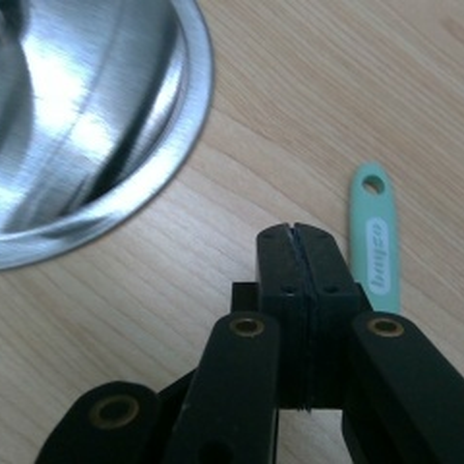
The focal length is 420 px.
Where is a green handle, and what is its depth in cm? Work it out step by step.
Pixel: (374, 236)
Opposite edges: (350, 237), (397, 237)
Size in the image = 397 − 350 = 47 px
Actual size ≈ 1.5 cm
Depth = focal length × actual size ÷ size in the image = 420 × 1.5 ÷ 47 = 13.4 cm
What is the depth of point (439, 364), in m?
0.061
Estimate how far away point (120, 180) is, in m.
0.137
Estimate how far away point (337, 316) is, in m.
0.076
